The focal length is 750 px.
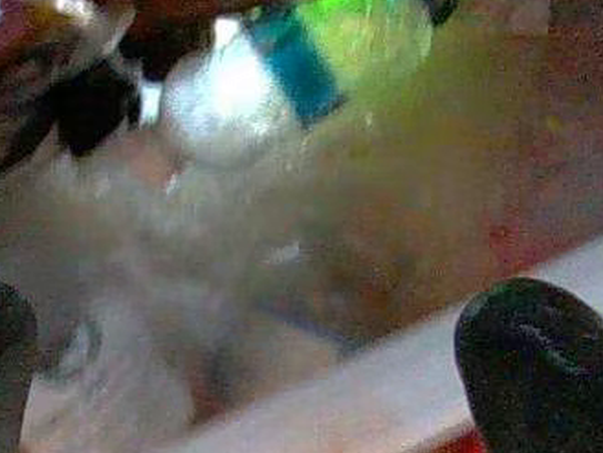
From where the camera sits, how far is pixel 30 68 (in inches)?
12.92

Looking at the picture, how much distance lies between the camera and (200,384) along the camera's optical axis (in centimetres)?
30.9

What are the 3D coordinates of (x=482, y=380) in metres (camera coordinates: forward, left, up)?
(0.100, -0.023, -0.020)

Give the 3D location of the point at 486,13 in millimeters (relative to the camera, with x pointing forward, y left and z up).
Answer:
(374, -85, 99)

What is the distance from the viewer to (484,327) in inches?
3.94

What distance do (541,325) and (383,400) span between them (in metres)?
0.12

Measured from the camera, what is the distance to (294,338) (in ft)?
1.06

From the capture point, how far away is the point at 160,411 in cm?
27.5

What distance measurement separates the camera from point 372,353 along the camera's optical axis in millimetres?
220

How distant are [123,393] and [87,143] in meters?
0.13

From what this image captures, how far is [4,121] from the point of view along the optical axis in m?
0.33

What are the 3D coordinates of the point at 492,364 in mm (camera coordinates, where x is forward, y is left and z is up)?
(98, -24, -18)

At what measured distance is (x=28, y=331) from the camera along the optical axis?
0.09 m

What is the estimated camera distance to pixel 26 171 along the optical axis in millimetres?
341
